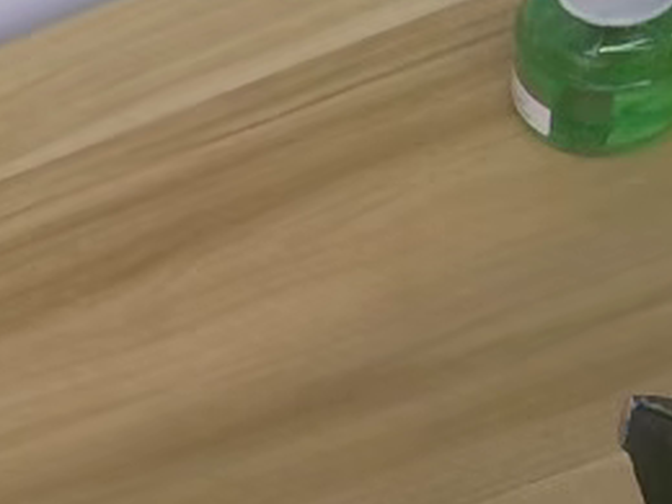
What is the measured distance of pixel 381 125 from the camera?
11.03 inches

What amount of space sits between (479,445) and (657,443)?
0.430ft

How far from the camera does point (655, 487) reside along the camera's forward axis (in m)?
0.101

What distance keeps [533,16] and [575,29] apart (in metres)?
0.014

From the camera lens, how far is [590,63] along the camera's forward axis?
241 millimetres

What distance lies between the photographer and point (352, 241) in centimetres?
26.2

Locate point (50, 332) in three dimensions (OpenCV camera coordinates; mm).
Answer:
(-75, 21, 259)

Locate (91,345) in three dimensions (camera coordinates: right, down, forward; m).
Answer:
(-0.063, 0.024, 0.256)

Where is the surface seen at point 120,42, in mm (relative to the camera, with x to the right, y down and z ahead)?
(-66, -63, 310)

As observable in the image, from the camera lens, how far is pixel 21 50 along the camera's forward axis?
0.314 meters

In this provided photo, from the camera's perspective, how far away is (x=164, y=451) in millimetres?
237

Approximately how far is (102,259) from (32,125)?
5.6 cm

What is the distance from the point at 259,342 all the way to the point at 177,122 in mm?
76

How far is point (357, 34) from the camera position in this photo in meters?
0.298

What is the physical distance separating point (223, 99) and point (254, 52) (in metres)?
0.018

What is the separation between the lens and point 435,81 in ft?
0.935

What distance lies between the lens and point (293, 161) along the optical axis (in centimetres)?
27.8

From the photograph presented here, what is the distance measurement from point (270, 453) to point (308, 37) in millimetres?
127
